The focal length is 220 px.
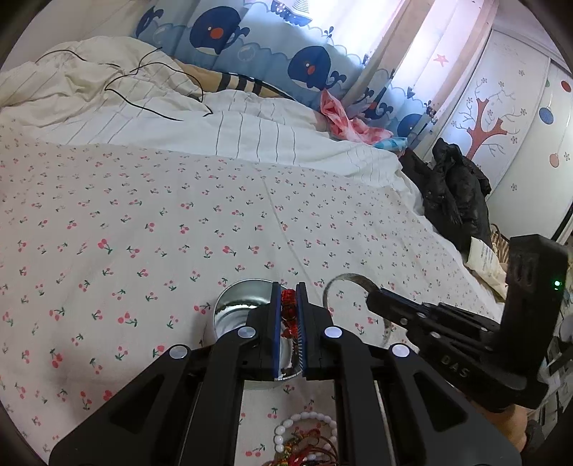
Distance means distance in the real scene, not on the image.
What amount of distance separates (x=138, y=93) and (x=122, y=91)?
0.166ft

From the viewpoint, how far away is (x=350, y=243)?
0.384 m

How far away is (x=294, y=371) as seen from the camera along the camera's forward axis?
0.496ft

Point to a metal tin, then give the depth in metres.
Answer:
[236,308], 0.211 metres

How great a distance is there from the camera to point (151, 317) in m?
0.165

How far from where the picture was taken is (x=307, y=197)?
1.453ft

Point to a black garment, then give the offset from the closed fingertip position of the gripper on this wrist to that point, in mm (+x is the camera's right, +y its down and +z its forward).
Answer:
(455, 194), offset (704, -199, 571)

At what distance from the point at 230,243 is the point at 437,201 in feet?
2.668

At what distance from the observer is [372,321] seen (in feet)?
0.885

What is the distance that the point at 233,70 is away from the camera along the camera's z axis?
0.727m

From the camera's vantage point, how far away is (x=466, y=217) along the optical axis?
25.71 inches

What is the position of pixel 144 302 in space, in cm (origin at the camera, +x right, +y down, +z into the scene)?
(-13.3, 6.4, 17.2)

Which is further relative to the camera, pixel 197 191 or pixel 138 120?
pixel 138 120

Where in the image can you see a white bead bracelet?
(308, 415)

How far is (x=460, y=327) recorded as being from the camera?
0.408 ft

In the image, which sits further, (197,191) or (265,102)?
(265,102)

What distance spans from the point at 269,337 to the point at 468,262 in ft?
2.808

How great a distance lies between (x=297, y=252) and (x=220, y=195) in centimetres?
14.7

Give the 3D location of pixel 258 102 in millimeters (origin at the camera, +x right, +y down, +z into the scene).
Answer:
(-100, -493, 723)

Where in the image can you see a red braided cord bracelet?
(288, 305)

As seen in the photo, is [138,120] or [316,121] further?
[316,121]
